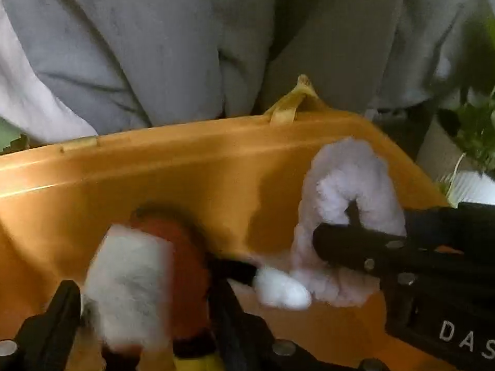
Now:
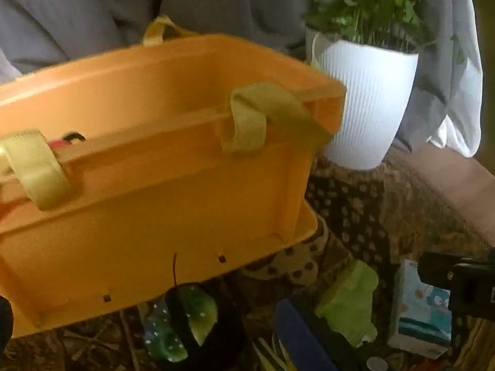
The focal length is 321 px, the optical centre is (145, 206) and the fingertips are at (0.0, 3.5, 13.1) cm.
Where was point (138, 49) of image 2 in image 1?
[261, 126]
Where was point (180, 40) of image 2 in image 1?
[318, 122]
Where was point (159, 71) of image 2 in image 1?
[280, 161]
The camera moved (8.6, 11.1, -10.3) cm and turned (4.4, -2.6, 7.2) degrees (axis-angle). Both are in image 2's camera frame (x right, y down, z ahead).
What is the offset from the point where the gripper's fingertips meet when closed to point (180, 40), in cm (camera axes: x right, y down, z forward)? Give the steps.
In image 1: (318, 122)
Lens distortion: too large to triangulate
Depth ≈ 29.9 cm
Right of the camera ≈ 3.7 cm
Down from the camera ≈ -17.1 cm
Offset = (right, down, depth) - fingertips = (3.7, -17.1, 29.9) - (0.0, 3.5, 13.1) = (3.7, -20.6, 16.8) cm
Between the fingers? no
